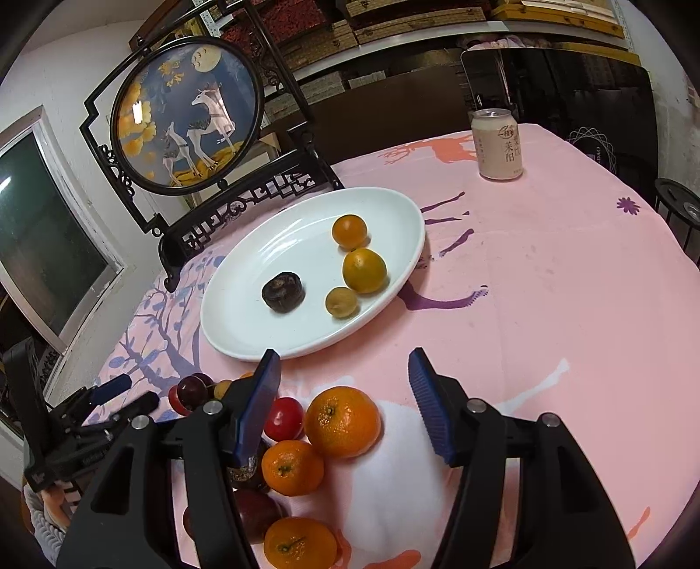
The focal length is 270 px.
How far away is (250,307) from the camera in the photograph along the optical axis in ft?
0.94

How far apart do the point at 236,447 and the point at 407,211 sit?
254 millimetres

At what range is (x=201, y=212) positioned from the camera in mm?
457

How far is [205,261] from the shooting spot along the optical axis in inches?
17.84

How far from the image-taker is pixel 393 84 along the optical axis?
82.5 cm

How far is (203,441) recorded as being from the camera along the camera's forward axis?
0.190ft

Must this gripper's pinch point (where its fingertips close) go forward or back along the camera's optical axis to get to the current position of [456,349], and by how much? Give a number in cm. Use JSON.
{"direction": "forward", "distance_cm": 4.1}

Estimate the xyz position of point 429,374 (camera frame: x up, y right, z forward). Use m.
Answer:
(-0.034, 0.032, 0.096)

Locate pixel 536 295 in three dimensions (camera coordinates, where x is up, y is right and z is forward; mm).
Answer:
(-7, 143, 166)

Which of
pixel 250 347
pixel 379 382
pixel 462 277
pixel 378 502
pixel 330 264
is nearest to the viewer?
pixel 378 502

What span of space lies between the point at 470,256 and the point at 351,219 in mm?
124

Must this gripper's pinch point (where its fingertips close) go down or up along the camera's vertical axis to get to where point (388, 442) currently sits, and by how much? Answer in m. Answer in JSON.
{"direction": "down", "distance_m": 0.059}

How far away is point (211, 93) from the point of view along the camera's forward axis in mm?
333

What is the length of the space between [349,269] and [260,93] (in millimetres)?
380

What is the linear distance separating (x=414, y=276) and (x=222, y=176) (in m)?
0.40

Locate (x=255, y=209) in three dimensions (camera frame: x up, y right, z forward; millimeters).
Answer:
(165, -199, 547)

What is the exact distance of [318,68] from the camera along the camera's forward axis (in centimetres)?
83.1

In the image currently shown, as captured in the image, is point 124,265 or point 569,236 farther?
point 124,265

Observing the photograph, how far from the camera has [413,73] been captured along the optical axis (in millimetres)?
772

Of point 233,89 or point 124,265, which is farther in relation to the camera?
point 124,265

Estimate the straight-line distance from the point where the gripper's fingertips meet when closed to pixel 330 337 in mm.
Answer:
48

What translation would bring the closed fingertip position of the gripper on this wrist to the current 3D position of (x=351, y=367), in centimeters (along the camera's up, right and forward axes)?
(-2.5, 0.2, 6.5)

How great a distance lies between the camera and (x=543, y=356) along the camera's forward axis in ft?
0.44

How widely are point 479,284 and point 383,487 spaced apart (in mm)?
163

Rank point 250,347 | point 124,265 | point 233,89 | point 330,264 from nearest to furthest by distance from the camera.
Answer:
point 250,347 < point 330,264 < point 233,89 < point 124,265

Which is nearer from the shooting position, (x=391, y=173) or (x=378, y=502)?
(x=378, y=502)

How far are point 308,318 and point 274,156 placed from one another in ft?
3.60
